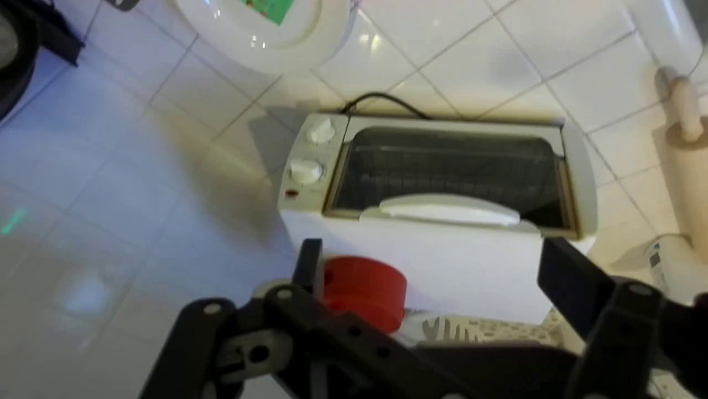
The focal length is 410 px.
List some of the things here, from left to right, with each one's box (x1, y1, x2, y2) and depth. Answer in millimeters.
black plastic object: [0, 2, 39, 119], 499 mm
white plate: [177, 0, 350, 74], 482 mm
white toaster oven: [278, 114, 597, 323], 422 mm
red plastic cup: [323, 257, 407, 334], 501 mm
white plastic container: [644, 236, 708, 305], 636 mm

